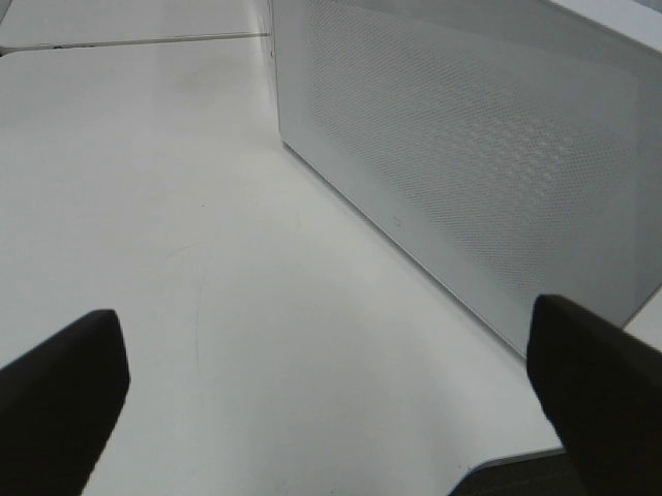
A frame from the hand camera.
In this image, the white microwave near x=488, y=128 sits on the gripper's right.
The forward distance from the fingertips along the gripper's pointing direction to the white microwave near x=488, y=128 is 185 millimetres.
